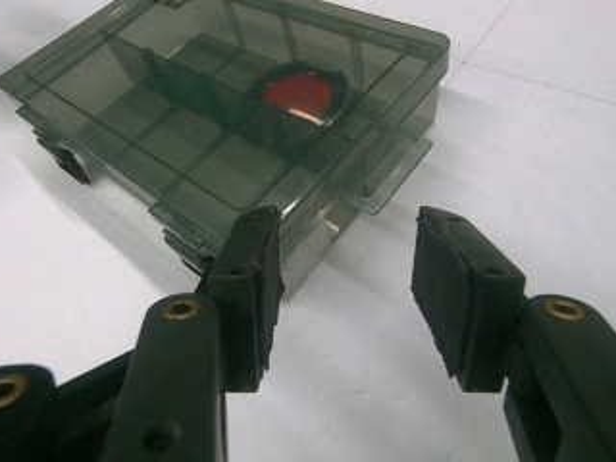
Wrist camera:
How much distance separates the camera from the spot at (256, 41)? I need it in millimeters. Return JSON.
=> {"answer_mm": 266}
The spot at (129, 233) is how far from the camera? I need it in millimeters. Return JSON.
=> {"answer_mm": 217}
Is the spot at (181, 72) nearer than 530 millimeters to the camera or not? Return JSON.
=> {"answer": true}
